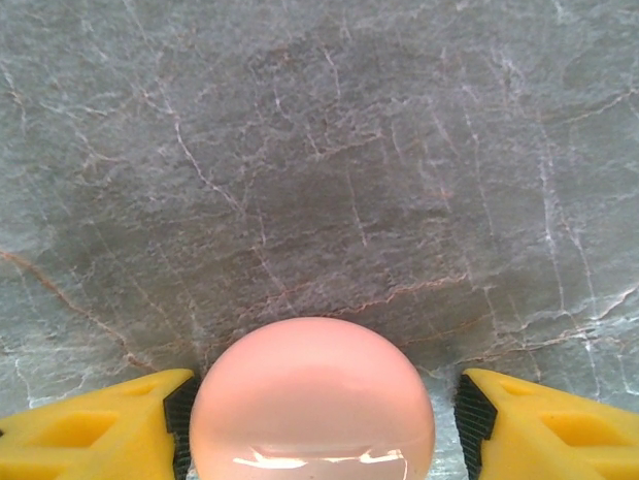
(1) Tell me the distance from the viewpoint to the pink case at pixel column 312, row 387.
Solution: 7.3cm.
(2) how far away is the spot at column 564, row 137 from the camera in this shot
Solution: 7.4cm.
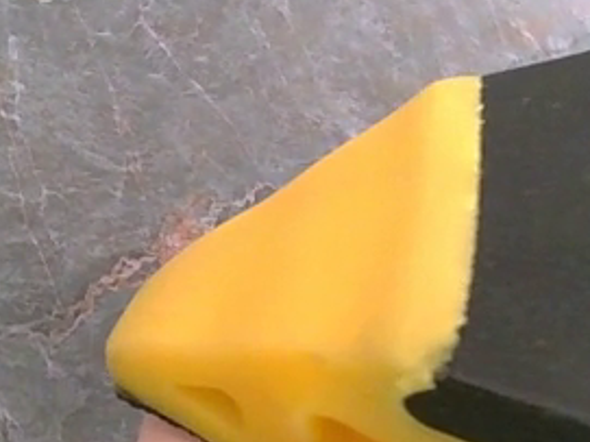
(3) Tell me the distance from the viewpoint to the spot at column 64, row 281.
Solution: 14.0cm.
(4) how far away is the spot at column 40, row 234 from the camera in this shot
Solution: 13.9cm.
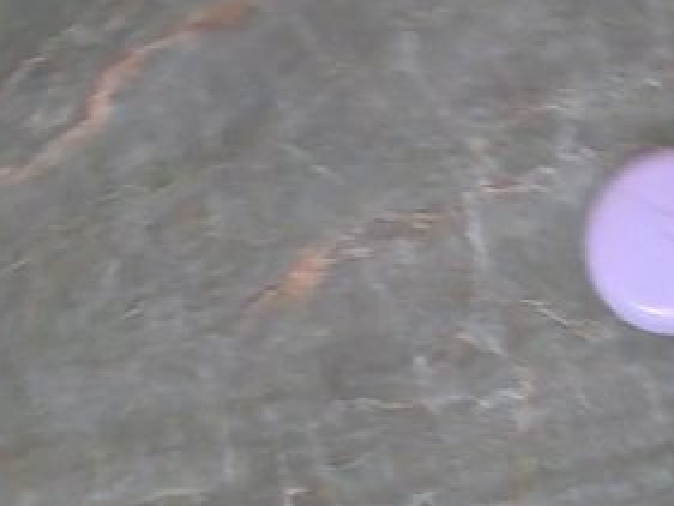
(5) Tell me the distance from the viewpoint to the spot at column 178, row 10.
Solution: 35.7cm.
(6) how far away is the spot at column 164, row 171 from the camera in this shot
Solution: 35.1cm.
